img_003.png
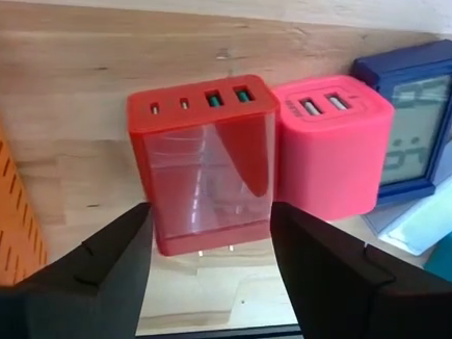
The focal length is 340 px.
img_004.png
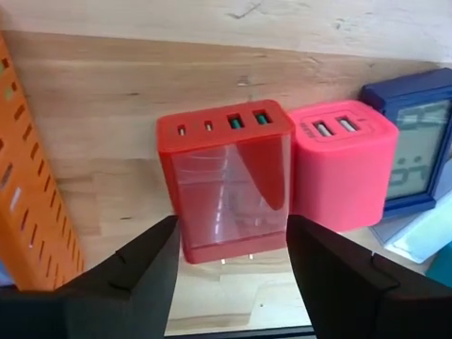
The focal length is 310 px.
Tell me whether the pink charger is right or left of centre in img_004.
Right
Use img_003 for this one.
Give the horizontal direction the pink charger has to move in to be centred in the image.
Left
